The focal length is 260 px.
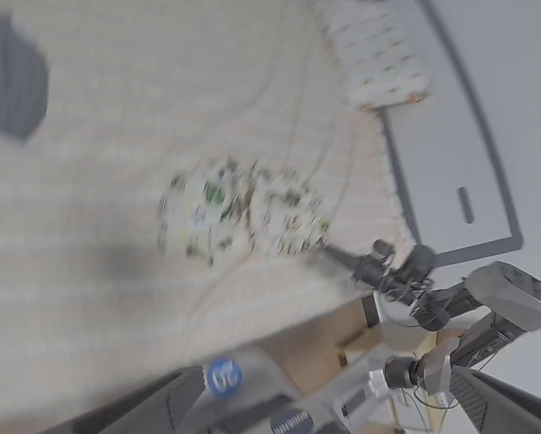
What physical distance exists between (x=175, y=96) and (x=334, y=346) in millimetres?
1183

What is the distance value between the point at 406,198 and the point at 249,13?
983 millimetres

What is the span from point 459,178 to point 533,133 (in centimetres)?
35.5

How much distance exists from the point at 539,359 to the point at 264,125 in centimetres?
135.0

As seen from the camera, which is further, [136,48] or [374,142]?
[374,142]

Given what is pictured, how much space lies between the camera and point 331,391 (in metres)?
0.476

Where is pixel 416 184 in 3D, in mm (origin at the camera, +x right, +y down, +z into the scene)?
(648, -160, 1068)

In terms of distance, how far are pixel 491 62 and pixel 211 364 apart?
4.888 ft

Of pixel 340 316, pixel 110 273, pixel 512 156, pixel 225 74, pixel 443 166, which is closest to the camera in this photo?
pixel 110 273

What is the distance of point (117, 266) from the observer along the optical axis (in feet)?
1.375

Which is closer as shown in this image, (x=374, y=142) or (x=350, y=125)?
(x=350, y=125)

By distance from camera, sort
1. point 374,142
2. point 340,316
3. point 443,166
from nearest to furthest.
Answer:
1. point 443,166
2. point 374,142
3. point 340,316

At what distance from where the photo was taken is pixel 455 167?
92.6 centimetres

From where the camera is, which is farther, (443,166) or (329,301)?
(443,166)

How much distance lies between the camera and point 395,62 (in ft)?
3.270

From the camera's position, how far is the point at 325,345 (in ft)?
3.699

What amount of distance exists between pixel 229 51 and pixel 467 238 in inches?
43.09

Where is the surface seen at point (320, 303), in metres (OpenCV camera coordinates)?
(0.127, 0.227, 0.657)

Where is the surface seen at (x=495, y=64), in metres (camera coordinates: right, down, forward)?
(0.893, -0.675, 0.767)

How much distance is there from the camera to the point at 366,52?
3.360 ft

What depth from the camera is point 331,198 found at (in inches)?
31.01

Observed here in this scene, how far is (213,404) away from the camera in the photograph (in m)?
0.561

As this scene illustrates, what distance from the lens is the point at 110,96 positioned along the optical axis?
0.483 m
